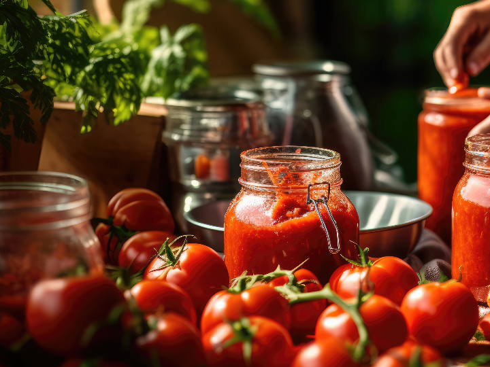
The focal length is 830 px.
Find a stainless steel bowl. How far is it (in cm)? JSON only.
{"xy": [372, 211], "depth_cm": 84.6}
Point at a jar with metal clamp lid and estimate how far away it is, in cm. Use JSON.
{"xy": [289, 213], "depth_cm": 64.4}
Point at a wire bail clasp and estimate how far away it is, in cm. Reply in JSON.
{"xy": [327, 209], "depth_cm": 64.2}
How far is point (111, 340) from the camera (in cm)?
48.1
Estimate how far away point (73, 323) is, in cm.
47.2
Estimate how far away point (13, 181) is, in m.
0.55
